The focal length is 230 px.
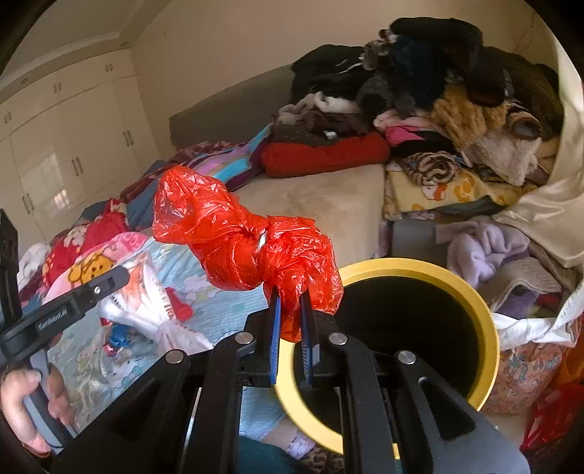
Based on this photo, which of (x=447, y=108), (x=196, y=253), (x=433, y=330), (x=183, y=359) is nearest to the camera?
(x=183, y=359)

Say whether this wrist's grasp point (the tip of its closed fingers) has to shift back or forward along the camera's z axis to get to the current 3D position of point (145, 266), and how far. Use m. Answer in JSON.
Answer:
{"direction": "forward", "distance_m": 0.044}

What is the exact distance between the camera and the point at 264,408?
252 millimetres

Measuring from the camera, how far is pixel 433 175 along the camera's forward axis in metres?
0.622

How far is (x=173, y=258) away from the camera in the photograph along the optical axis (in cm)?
52.0

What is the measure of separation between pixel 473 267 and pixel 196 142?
7.281ft

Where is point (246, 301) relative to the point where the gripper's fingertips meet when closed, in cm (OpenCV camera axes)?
(-7.2, 6.3, 21.9)

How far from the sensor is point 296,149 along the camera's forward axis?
0.813 meters

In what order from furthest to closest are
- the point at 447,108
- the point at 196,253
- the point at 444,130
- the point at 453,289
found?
the point at 444,130, the point at 447,108, the point at 453,289, the point at 196,253

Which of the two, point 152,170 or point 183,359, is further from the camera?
point 152,170

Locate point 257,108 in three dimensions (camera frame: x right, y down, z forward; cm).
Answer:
(-24.0, -97.7, 144.4)

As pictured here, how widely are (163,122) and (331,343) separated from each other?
10.213 feet

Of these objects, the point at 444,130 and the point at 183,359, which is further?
the point at 444,130

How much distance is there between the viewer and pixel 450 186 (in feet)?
2.004

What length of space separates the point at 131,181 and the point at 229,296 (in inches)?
115.13

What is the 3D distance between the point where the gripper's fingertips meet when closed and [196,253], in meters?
0.072

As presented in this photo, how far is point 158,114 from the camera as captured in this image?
2.194 m

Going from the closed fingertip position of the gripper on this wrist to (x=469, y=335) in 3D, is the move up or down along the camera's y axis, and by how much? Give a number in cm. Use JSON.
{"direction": "down", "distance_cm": 8.7}

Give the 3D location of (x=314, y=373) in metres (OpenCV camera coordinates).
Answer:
(0.008, 0.045, 0.065)

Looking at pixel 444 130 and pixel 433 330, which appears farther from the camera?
pixel 444 130

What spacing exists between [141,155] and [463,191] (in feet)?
10.896

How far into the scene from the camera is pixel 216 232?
137mm

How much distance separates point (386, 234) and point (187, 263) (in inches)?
27.55

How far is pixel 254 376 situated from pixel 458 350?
1.004ft

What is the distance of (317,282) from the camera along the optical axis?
0.120 m

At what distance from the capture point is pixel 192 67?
1625 mm

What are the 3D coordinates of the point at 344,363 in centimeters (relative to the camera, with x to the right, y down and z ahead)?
(1.8, 4.2, 6.6)
